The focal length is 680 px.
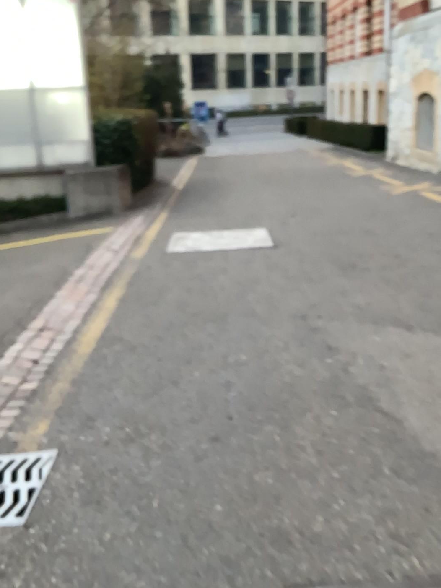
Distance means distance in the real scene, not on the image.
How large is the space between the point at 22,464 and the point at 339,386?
5.03 feet

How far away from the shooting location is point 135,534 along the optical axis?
233 cm

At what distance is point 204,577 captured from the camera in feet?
6.84

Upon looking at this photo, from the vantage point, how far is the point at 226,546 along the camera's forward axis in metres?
2.23

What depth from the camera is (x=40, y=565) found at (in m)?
2.21

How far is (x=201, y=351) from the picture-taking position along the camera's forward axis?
402 centimetres

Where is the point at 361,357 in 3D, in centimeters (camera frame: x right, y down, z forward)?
(78, 35, 376)

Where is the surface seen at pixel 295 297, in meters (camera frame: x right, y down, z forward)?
(0.55, 0.03, 4.93)

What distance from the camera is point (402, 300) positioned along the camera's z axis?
4688 millimetres

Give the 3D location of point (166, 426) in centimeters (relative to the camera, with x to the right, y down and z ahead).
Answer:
(-24, 60, 310)

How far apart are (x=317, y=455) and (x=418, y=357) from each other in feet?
3.90

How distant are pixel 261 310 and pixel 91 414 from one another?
69.1 inches

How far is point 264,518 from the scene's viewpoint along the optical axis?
2.37 metres

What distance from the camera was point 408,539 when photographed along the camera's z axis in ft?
7.28

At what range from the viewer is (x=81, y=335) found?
14.4 feet
